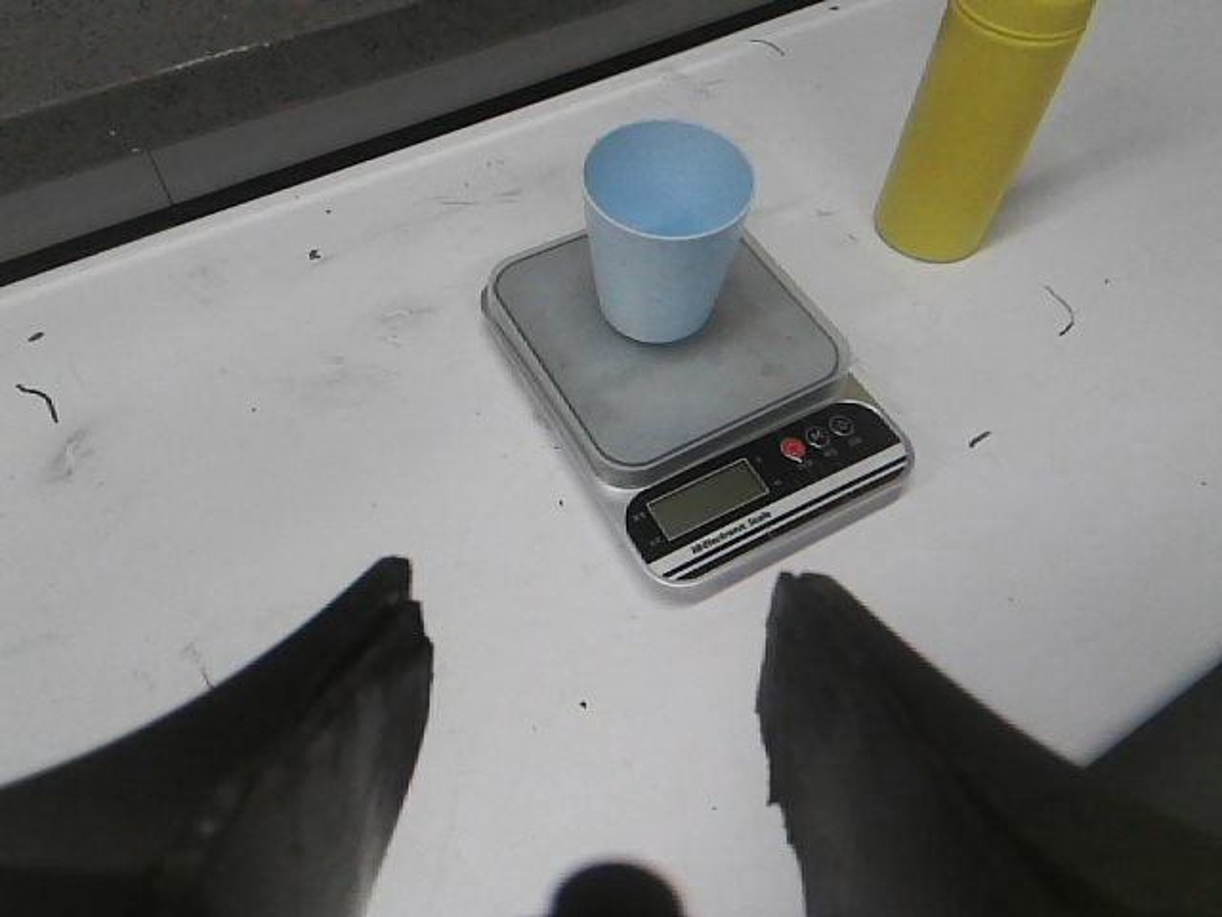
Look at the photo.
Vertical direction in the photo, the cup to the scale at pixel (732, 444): down.
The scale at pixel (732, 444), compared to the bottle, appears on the left side in the image.
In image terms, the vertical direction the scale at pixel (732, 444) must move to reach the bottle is up.
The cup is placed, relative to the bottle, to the left in this shot.
